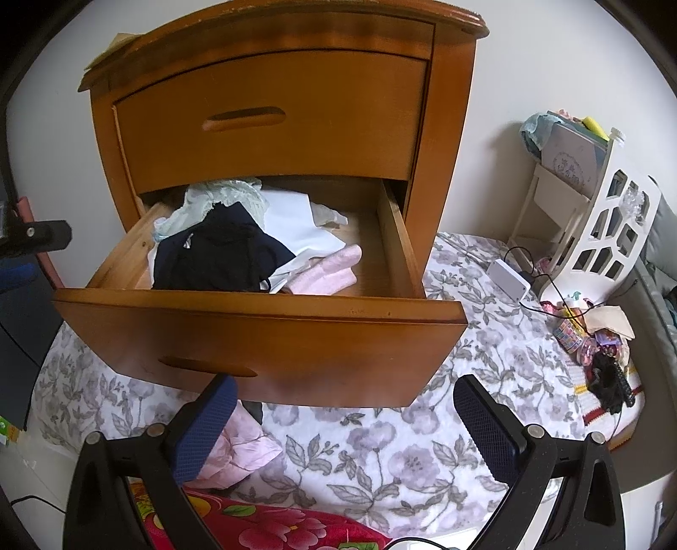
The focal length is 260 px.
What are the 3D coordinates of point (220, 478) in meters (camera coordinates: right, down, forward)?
(-0.153, 0.226, 0.240)

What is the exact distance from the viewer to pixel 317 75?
18.7 centimetres

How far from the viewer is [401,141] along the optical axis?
241 mm

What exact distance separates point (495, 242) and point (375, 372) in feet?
2.34

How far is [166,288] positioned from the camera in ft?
0.76

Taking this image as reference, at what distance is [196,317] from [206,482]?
0.26m

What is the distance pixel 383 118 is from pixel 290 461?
17.24 inches

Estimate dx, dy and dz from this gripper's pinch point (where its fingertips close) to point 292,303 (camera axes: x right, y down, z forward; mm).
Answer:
(-29, -33, 16)

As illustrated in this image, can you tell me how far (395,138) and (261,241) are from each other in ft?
0.60

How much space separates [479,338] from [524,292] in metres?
0.18

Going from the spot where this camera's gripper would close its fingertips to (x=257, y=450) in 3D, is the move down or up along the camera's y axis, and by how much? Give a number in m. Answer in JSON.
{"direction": "down", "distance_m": 0.148}

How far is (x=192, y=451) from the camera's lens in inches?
2.61

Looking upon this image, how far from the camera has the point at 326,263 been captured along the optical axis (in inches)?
10.60

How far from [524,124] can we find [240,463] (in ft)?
2.91

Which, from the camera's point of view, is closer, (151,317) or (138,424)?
(151,317)

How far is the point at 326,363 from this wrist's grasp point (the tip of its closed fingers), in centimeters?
5.1

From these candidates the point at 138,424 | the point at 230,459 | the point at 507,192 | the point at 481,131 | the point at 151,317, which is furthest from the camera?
the point at 507,192

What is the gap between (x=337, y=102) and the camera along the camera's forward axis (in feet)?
0.69

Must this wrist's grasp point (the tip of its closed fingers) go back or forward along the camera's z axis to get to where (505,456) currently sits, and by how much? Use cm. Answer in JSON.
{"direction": "back", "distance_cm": 6.8}

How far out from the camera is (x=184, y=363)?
19.3cm

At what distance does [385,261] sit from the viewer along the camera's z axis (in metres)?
0.33

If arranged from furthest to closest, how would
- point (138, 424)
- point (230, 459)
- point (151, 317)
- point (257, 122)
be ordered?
point (138, 424) → point (230, 459) → point (257, 122) → point (151, 317)

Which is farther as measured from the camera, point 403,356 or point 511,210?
point 511,210

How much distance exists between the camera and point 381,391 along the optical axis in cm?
21.3

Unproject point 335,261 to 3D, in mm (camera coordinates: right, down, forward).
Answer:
(-7, -38, 270)

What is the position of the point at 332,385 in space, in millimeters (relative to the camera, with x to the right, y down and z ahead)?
(-8, 71, 204)

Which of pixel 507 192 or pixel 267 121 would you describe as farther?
pixel 507 192
